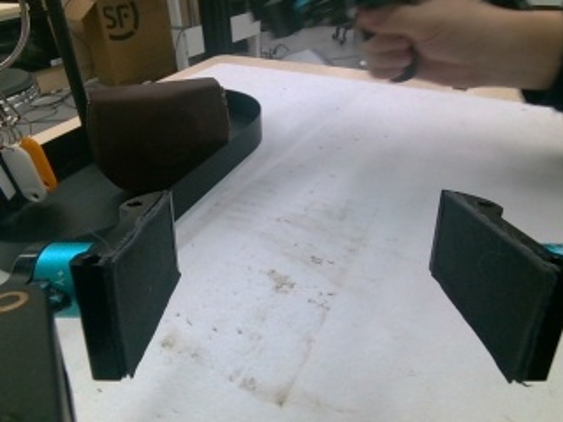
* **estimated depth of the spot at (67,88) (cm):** 245.9
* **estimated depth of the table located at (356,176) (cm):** 34.5
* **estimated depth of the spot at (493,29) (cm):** 28.3
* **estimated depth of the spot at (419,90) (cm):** 52.3
